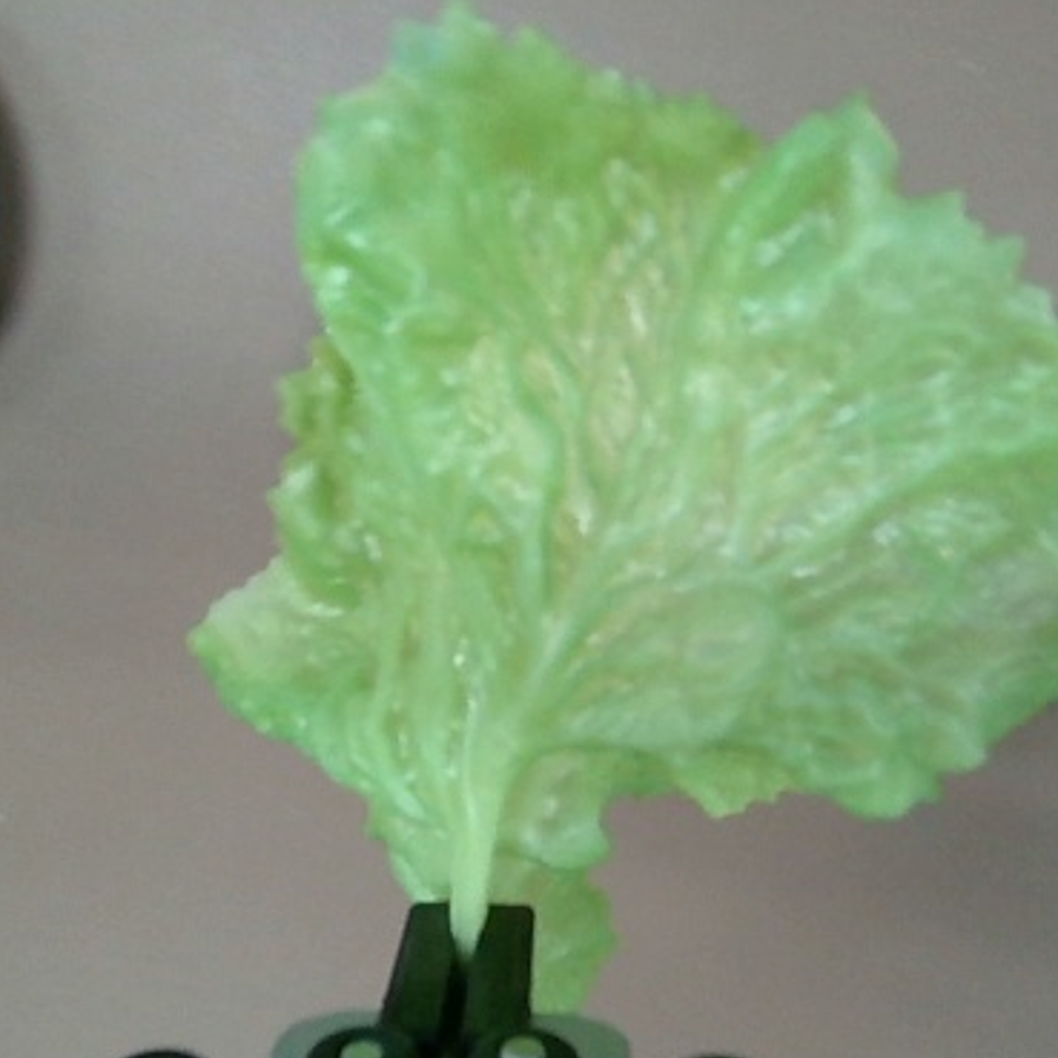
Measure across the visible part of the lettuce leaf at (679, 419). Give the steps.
Real span ≈ 10.5 cm
Opposite edges: (325, 763), (908, 198)
Span in pixels = √((908 - 325)² + (763 - 198)²) = 812 px
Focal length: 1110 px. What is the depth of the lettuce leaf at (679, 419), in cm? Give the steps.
Depth = focal length · real span / span in pixels = 1110 · 10.5 / 812 = 14.4 cm
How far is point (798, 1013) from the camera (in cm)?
50.2
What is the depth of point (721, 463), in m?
0.138
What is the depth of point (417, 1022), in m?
0.128
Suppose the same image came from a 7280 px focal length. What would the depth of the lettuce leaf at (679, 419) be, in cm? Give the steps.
Depth = focal length · real span / span in pixels = 7280 · 10.5 / 812 = 94.1 cm
